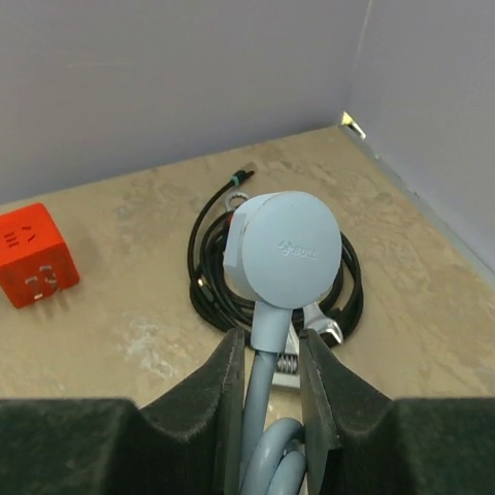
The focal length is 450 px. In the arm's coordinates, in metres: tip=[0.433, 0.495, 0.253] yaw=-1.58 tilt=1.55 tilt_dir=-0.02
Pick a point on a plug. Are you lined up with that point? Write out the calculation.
Plug: pixel (286, 251)
Going straight down, the gripper lands at: (274, 333)
Error right in the image ≈ 0.000 m
Error up in the image ≈ 0.009 m
Image right, in the arm's axes = (cos(yaw), sin(yaw)) = (cos(-1.58), sin(-1.58)) = (-0.009, -1.000)
Image up, in the arm's axes = (-sin(yaw), cos(yaw)) = (1.000, -0.009)
Move = error right * image right + error up * image up = 0.000 * (-0.009, -1.000) + 0.009 * (1.000, -0.009) = (0.009, 0.000) m
New position = tip + move = (0.433, 0.495) + (0.009, 0.000) = (0.442, 0.495) m
Length of the move = sqrt(0.009^2 + 0.000^2) = 0.009 m
Lined up (within 0.02 m)? 0.009 < 0.02, so yes
